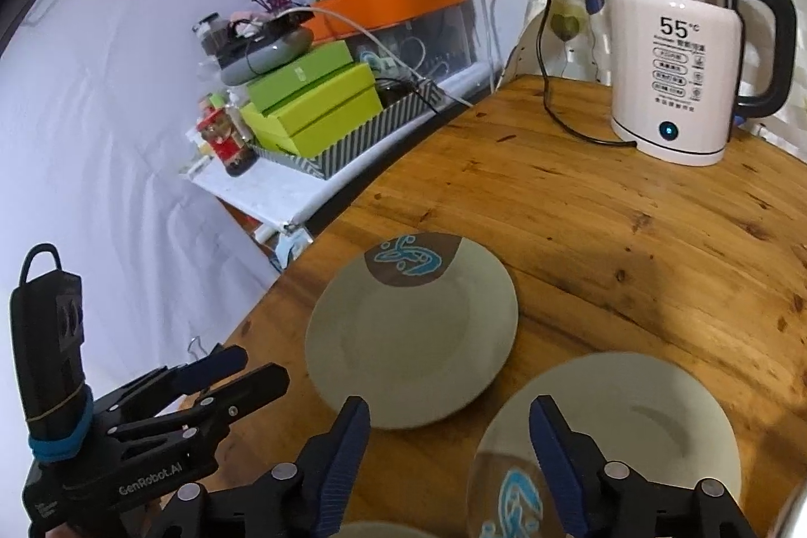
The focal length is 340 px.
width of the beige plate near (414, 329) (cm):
14.8
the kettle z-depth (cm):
23.1
